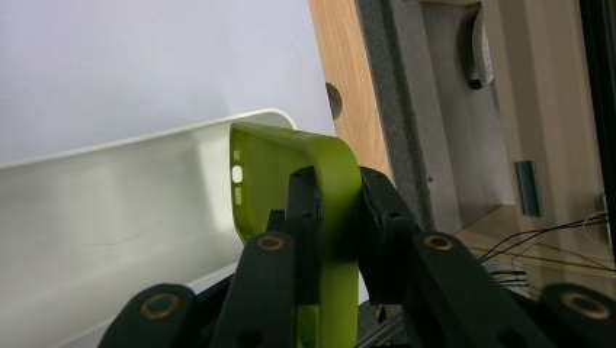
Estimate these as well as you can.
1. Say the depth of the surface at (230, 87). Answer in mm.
approximately 309 millimeters
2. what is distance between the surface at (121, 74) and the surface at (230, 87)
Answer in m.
approximately 0.093 meters
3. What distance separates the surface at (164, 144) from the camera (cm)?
approximately 27.2 centimeters
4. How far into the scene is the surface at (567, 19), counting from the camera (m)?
approximately 0.994 meters
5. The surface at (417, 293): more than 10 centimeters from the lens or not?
nope
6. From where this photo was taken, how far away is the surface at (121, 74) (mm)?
approximately 257 millimeters
